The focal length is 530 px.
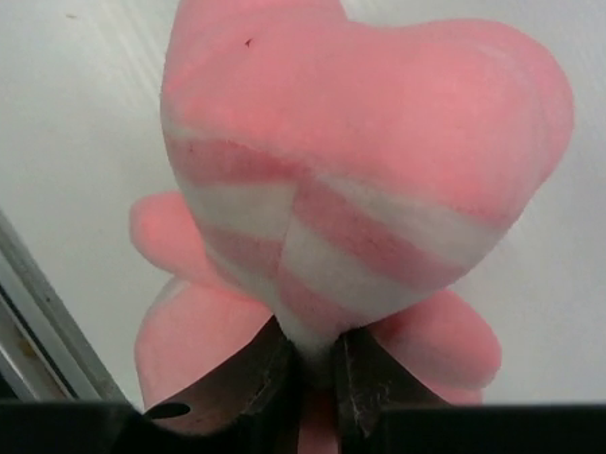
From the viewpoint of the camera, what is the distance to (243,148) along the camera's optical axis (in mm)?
102

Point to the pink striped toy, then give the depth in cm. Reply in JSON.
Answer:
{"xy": [349, 156], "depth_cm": 9.7}

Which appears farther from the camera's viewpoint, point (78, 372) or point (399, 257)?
point (78, 372)

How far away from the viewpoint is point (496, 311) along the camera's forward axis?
0.24m

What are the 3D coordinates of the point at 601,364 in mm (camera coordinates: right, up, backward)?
(141, -65, -241)

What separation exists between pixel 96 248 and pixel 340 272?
0.588 feet

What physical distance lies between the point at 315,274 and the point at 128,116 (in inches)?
6.39

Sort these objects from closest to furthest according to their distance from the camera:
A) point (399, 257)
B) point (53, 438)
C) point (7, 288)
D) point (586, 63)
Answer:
point (53, 438)
point (399, 257)
point (586, 63)
point (7, 288)

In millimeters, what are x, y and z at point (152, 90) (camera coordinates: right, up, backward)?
(-64, 58, -235)

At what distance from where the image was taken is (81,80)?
23.8 cm

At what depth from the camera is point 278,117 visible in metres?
0.10

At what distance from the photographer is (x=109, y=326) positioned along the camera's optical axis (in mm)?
262

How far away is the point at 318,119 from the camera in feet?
0.32

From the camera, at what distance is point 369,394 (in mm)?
80

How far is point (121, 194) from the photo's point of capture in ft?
0.81

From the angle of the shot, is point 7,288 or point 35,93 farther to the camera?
point 7,288
